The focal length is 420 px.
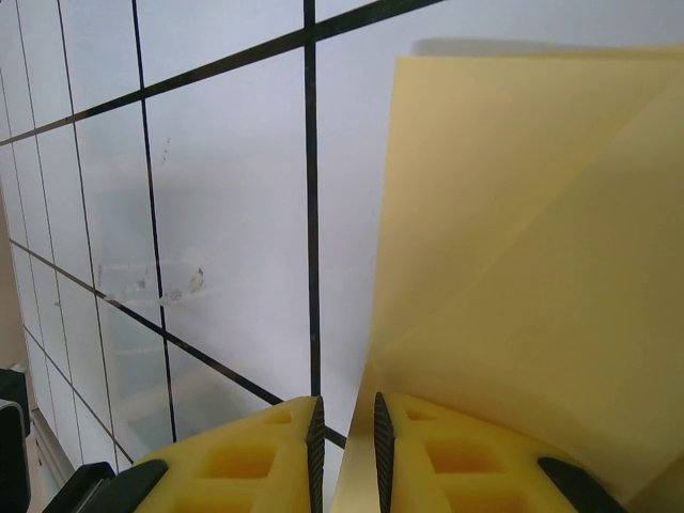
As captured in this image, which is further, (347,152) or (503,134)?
(347,152)

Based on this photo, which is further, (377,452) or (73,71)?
(73,71)

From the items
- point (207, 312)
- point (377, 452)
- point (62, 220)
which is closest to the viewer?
point (377, 452)

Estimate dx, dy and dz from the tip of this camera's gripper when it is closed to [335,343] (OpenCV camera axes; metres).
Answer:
(-0.004, -0.014, 0.013)

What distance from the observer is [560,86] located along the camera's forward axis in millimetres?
62

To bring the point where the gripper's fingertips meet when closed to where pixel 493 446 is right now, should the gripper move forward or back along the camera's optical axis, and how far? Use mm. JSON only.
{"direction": "back", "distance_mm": 25}

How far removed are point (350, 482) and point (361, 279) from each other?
0.179 feet

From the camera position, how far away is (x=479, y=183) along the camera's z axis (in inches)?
2.89

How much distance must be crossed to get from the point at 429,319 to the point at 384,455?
0.029 meters

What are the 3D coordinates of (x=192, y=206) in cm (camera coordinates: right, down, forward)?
(-5.2, -1.9, 14.8)

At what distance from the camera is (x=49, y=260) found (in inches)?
13.05

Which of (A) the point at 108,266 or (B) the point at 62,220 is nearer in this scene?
(A) the point at 108,266

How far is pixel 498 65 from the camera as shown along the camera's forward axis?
0.223ft

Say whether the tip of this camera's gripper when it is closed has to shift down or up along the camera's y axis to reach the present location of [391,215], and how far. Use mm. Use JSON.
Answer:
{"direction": "up", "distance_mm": 44}

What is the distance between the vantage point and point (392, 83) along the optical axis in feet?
0.271

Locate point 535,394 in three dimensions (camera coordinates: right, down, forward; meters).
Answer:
(0.033, 0.023, 0.072)

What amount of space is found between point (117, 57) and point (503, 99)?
174 millimetres

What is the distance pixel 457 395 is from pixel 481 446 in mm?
14

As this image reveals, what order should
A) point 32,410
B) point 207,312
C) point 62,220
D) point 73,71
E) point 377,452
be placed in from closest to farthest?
point 377,452 → point 207,312 → point 73,71 → point 62,220 → point 32,410

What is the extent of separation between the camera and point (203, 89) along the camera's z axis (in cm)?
13.2

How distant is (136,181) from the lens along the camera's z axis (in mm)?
182

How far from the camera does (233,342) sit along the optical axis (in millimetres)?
142

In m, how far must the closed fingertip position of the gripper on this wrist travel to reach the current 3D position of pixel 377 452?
0.010

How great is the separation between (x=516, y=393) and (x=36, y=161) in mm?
367

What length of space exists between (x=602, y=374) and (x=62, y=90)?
0.956 feet

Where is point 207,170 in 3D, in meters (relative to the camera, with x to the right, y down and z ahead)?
(-0.044, -0.030, 0.138)

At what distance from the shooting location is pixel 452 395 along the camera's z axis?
3.29 inches
